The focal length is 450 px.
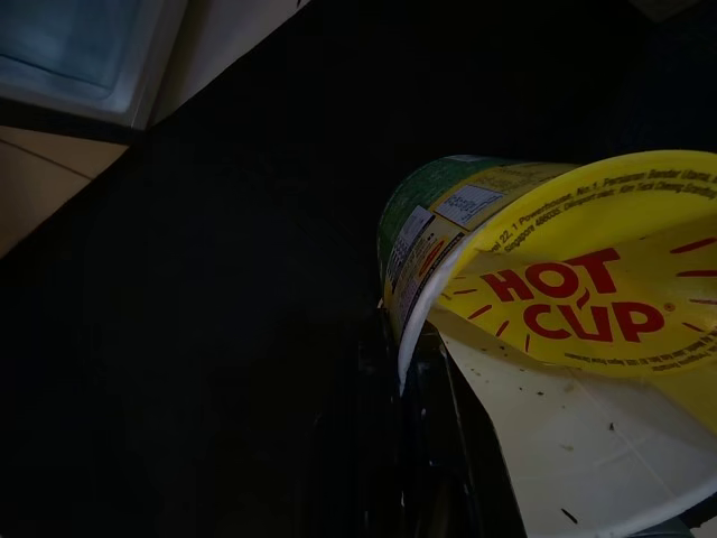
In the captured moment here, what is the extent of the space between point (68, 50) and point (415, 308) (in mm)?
542

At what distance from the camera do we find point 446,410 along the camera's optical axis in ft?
0.232

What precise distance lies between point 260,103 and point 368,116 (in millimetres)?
140

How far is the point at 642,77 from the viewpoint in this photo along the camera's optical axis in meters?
0.572

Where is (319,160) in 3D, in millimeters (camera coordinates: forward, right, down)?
(588, -53, -142)

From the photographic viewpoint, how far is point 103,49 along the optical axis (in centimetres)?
48.2

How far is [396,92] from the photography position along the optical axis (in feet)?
1.885

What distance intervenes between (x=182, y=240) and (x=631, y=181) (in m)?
0.598

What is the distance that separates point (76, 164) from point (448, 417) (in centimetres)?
65.9

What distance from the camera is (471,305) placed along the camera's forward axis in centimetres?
14.8

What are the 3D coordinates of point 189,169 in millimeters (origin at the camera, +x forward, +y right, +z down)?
(588, -225, -131)

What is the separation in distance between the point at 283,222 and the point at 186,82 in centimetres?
21.8

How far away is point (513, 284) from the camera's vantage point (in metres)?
0.135

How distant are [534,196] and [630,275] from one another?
0.057 meters

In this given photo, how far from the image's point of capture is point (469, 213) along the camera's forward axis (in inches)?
3.28

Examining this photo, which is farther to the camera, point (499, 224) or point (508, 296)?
point (508, 296)

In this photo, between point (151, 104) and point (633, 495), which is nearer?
point (633, 495)

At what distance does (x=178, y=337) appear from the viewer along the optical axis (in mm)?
613

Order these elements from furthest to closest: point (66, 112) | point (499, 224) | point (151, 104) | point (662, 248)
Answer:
point (151, 104), point (66, 112), point (662, 248), point (499, 224)

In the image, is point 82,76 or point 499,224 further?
point 82,76

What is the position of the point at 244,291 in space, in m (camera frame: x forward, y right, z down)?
(0.608, -0.157, 0.031)

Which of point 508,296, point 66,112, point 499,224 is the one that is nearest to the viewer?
point 499,224

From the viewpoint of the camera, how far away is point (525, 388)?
15.0 centimetres
